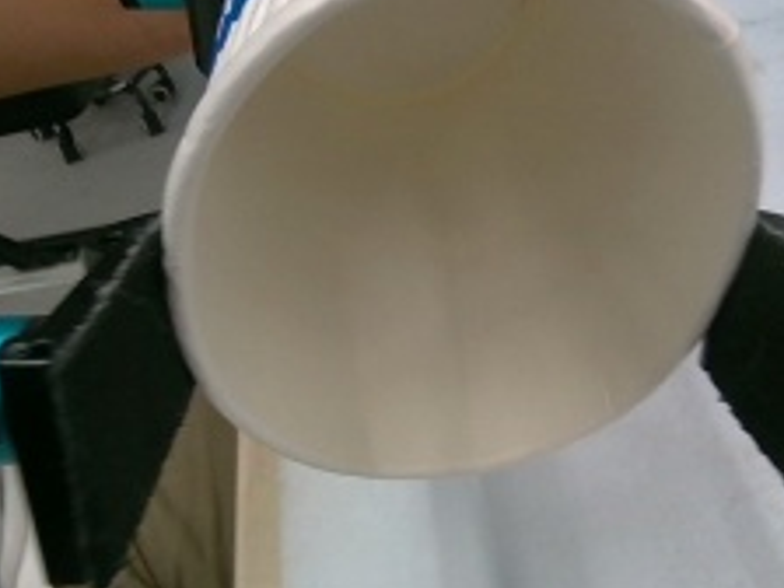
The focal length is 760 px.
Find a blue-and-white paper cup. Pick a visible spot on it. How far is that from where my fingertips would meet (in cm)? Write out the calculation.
Where the fingertips would meet: at (452, 344), depth ≈ 11.2 cm
Blue-and-white paper cup: at (460, 190), depth ≈ 13.7 cm
Forward = object depth − fingertip depth = 13.7 − 11.2 = 2.5 cm
Right of the fingertips ≈ 0.3 cm
Down from the fingertips ≈ -2.6 cm
Distance = √(forward² + right² + down²) = √(2.5² + 0.3² + (-2.6)²) = 3.6 cm
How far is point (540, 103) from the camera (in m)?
0.12
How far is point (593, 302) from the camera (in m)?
0.12
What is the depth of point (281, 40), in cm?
7.0
